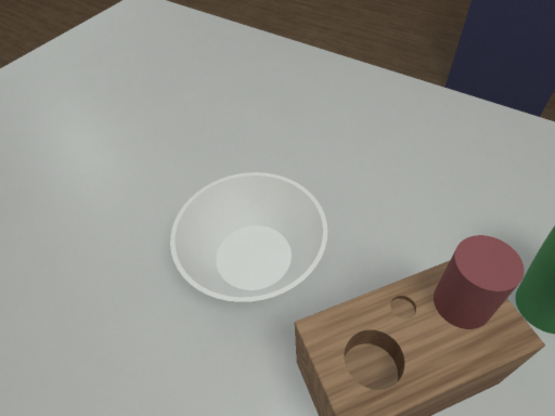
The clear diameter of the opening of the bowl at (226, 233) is 9.9 cm.
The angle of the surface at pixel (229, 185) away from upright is 32°.
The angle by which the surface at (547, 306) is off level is 84°.
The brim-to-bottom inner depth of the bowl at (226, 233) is 3.3 cm.
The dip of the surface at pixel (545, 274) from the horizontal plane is 86°.
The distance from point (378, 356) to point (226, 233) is 14.8 cm.
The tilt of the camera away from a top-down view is 39°.
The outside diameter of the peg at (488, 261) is 2.8 cm.
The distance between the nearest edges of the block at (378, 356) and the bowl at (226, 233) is 3.0 cm.
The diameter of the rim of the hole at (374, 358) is 2.8 cm.
